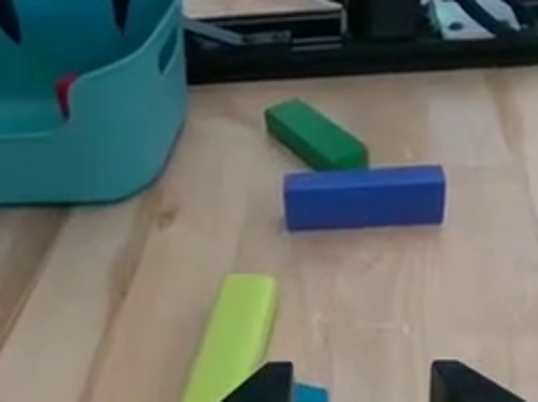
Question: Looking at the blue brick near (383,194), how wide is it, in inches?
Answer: 1.0 inches

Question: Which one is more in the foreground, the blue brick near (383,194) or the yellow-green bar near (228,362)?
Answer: the yellow-green bar

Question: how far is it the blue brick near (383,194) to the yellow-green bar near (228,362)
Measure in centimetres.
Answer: 11.7 centimetres

